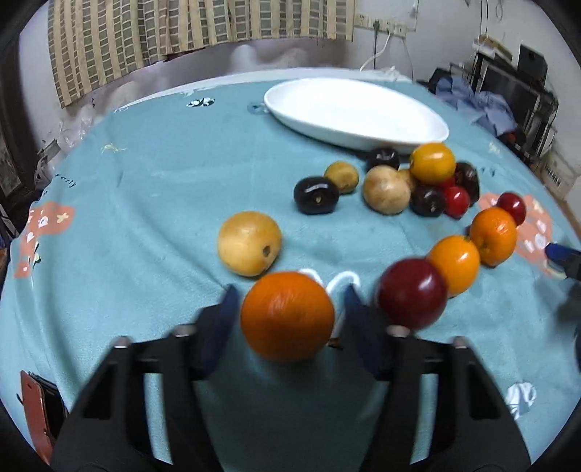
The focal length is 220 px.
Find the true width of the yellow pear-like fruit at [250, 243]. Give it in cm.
3.6 cm

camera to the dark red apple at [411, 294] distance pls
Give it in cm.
9.2 cm

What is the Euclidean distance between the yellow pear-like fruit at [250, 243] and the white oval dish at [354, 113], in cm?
28.2 cm

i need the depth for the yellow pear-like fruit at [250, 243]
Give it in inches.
4.6 in

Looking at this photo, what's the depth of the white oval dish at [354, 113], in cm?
29.4 cm

